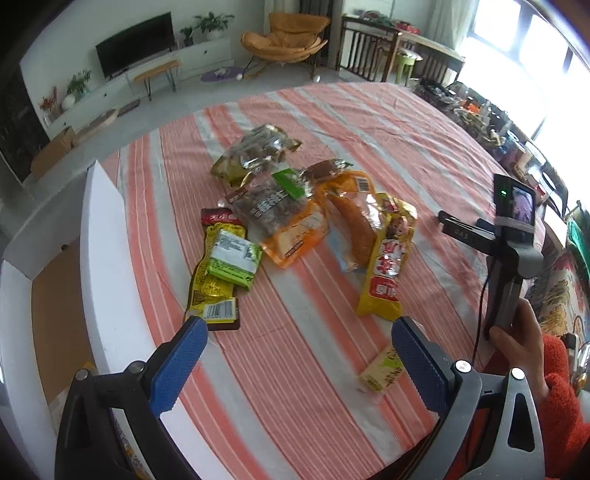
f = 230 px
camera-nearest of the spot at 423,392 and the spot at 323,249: The spot at 423,392
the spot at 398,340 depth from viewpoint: 98 millimetres
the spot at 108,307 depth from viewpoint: 139 millimetres
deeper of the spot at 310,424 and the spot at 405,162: The spot at 405,162
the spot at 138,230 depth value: 273 millimetres
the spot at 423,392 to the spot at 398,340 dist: 33 millimetres
